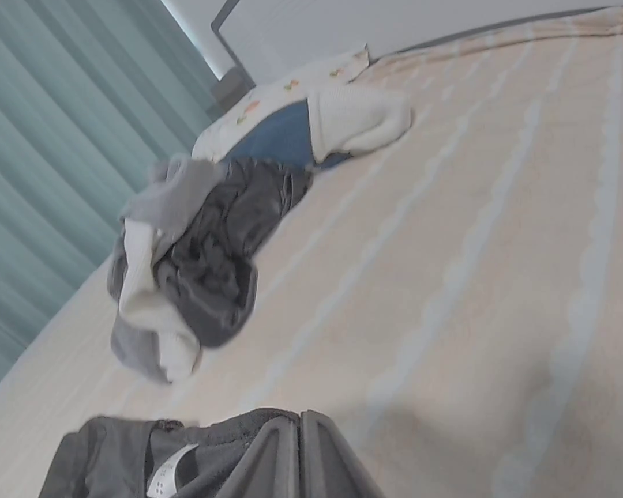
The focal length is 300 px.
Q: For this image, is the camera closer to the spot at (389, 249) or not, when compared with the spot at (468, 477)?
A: no
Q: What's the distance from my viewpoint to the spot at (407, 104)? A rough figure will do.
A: 14 inches
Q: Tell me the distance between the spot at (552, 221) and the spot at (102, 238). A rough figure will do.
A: 64 inches
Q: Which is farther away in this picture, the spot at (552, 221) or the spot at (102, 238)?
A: the spot at (102, 238)
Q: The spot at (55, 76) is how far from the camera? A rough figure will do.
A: 39 inches
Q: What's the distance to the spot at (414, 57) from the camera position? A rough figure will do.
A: 23 inches
